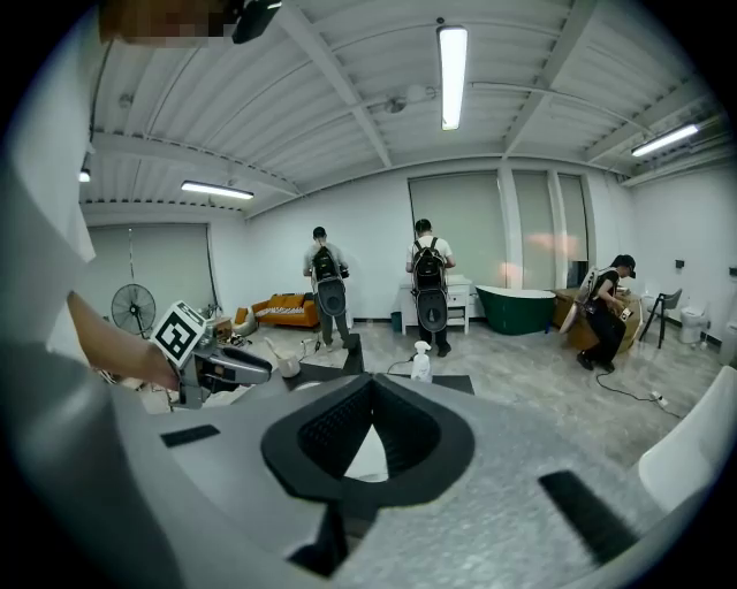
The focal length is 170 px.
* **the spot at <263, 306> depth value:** 358 cm
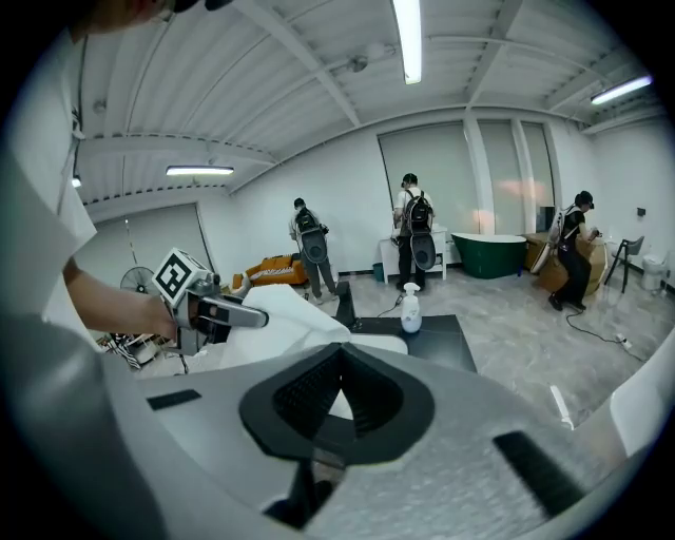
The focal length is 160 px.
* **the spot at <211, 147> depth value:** 168 cm
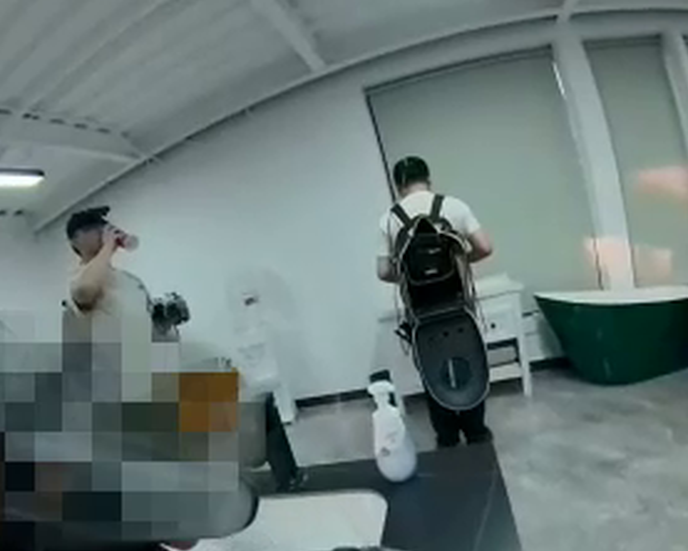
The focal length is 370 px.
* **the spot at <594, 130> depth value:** 259 cm
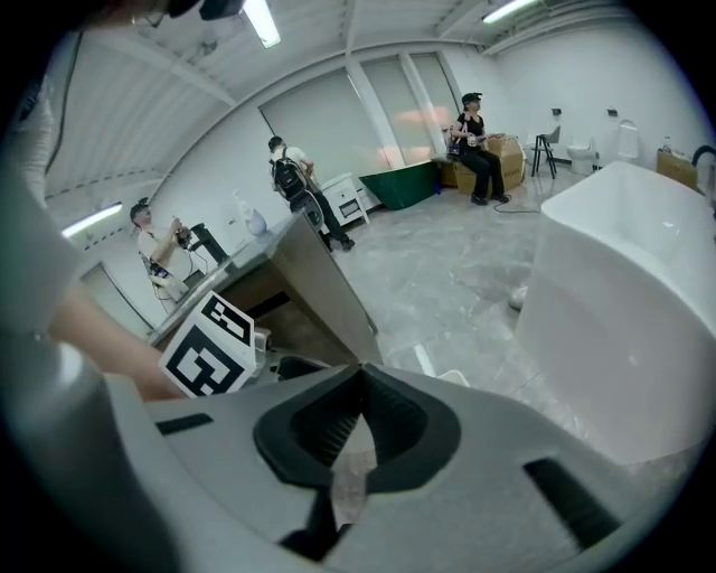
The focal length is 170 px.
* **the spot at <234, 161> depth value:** 211 cm
